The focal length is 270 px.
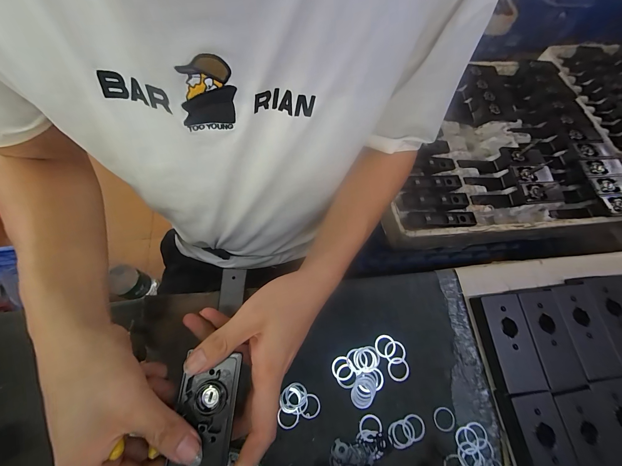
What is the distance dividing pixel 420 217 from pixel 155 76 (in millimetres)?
504

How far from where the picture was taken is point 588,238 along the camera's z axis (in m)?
0.89

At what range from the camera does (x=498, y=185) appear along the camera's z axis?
0.65 metres

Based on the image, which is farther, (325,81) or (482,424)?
(482,424)

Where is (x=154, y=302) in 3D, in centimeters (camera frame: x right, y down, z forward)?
(-18.1, 8.0, 31.3)

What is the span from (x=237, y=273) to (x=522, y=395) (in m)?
0.34

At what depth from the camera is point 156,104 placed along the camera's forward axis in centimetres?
20.0

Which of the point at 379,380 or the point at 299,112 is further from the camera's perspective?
the point at 379,380

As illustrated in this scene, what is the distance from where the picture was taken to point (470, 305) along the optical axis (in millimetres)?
353

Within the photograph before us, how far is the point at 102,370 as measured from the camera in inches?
7.58

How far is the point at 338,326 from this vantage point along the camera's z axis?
0.34 meters

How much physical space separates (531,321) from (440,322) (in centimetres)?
10.3

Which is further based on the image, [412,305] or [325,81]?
[412,305]

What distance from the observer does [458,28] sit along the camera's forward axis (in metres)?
0.21

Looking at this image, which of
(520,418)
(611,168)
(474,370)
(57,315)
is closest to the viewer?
(57,315)

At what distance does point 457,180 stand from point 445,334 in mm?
401

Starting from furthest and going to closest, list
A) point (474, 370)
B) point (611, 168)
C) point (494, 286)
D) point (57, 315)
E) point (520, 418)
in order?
point (611, 168)
point (494, 286)
point (474, 370)
point (520, 418)
point (57, 315)

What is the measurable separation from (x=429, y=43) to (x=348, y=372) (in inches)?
13.31

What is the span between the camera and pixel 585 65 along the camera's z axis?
98.0 centimetres

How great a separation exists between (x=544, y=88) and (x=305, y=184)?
2.605ft

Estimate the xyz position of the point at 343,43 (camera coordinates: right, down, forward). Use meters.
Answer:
(0.023, -0.134, 0.191)

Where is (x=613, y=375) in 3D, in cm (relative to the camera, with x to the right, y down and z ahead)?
(34.6, 16.4, 31.1)

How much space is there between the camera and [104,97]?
0.653 ft
